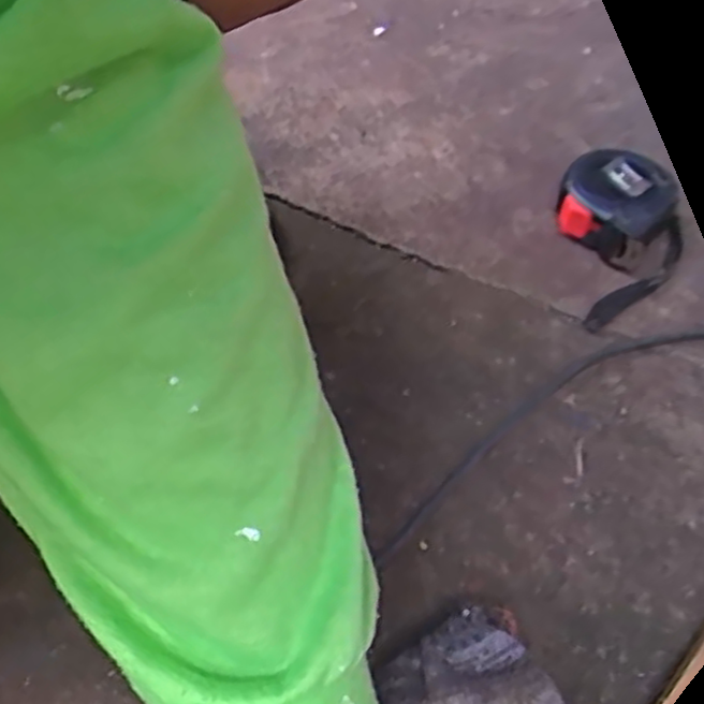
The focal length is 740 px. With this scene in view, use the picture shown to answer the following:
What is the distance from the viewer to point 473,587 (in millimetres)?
371

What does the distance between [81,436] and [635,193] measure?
431 millimetres

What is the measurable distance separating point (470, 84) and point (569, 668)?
0.484m

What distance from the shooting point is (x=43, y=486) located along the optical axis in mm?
204

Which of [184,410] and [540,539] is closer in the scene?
[184,410]

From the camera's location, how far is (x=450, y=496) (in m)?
0.396

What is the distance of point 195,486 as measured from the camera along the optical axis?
0.198 m

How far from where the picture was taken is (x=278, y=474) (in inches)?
8.10

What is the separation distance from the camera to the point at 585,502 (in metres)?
0.400

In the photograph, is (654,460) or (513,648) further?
(654,460)

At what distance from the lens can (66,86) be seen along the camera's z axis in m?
0.168

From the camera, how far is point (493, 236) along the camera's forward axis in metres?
0.523

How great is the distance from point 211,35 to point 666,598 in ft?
1.105

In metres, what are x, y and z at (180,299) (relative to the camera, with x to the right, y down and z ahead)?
(-0.043, -0.013, 0.186)

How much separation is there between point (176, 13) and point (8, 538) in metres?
0.291

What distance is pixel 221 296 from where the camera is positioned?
0.192 meters

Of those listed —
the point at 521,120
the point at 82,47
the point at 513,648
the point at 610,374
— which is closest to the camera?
the point at 82,47

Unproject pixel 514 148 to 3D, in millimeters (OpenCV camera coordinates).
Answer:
(125, -156, 572)

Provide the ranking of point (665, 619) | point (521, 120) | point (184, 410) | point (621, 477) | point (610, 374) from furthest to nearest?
point (521, 120) → point (610, 374) → point (621, 477) → point (665, 619) → point (184, 410)

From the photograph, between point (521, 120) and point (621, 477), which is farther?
point (521, 120)

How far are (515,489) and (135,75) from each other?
0.987ft

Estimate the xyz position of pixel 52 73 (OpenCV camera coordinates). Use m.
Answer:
(-0.066, -0.061, 0.164)

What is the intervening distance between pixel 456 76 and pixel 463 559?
1.388 feet
